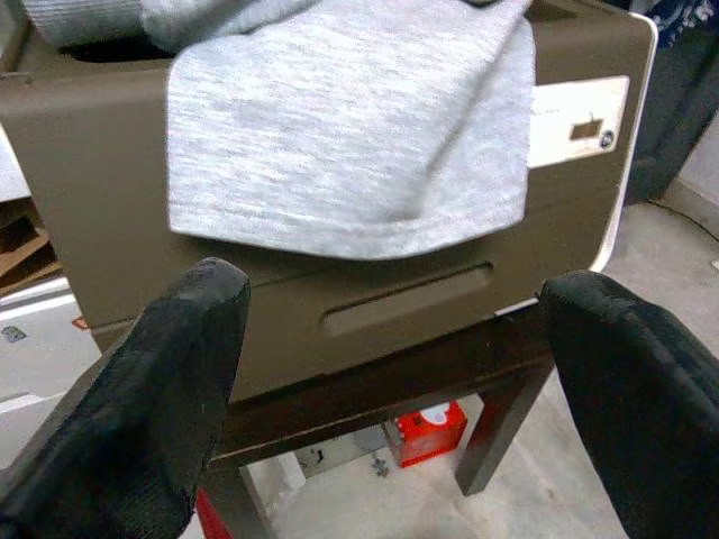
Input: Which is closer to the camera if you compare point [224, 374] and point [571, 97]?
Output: Point [224, 374]
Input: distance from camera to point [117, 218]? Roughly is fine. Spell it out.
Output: Two hundred thirty-two millimetres
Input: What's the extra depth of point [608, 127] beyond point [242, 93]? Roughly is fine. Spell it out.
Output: Eighty-nine millimetres
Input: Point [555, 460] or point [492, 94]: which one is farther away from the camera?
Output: Point [555, 460]
